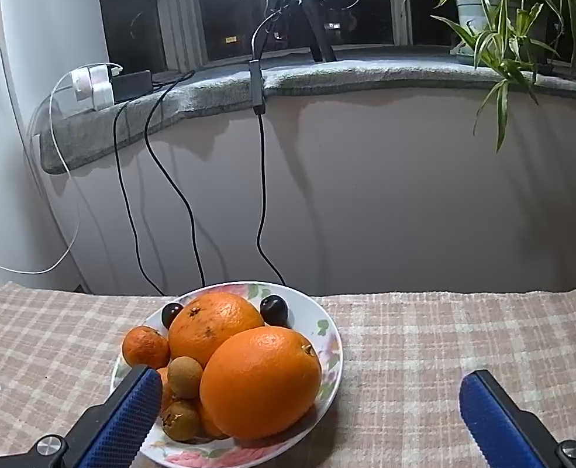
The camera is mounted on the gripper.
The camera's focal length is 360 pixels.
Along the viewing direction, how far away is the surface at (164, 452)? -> 18.6 cm.
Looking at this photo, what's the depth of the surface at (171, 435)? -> 19.7 cm.
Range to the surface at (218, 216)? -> 52.8 cm.
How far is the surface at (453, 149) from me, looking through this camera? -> 40.9 cm.
